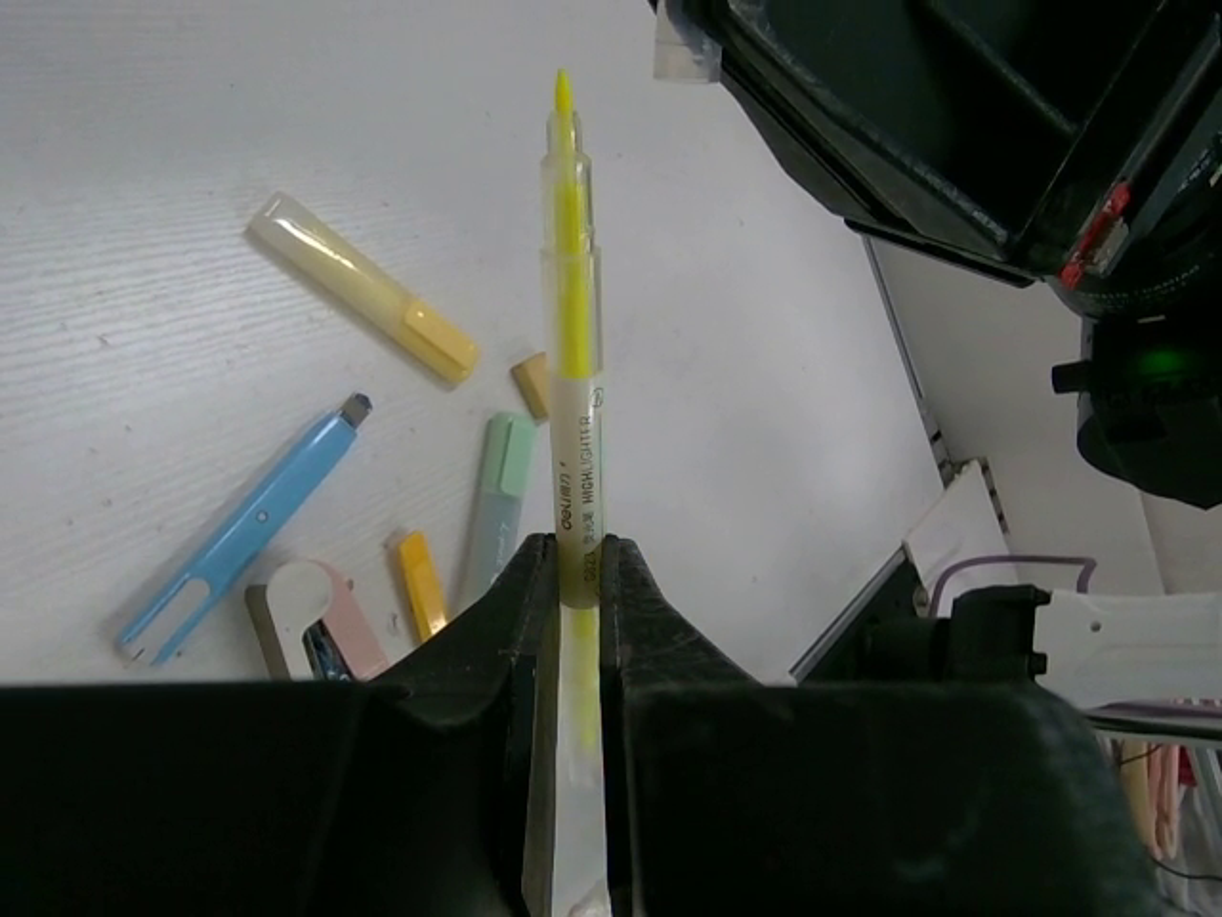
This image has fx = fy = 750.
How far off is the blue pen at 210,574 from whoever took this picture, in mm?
The camera is 287 mm from the blue pen at 210,574.

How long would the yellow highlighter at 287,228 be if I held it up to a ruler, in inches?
4.6 in end to end.

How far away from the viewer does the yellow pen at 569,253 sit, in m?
Depth: 0.118 m.

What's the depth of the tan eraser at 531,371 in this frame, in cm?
Roughly 40.8 cm.

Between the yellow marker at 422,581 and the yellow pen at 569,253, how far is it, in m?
That's roughly 0.261 m.

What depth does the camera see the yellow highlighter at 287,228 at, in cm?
Looks like 33.4 cm.

